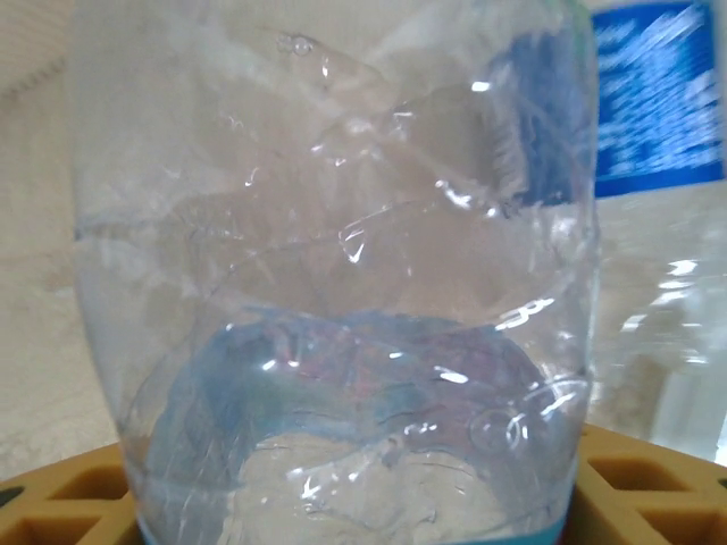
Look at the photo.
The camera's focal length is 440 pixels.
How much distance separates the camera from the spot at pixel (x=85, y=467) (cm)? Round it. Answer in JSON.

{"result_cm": 7}

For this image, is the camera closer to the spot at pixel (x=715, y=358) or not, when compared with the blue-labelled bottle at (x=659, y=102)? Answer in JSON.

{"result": false}

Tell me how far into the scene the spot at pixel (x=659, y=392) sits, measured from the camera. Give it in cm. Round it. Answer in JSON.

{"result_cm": 16}

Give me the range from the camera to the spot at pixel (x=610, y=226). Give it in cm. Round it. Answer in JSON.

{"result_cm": 15}

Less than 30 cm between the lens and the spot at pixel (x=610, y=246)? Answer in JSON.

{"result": true}

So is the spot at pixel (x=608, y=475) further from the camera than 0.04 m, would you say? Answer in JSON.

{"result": true}

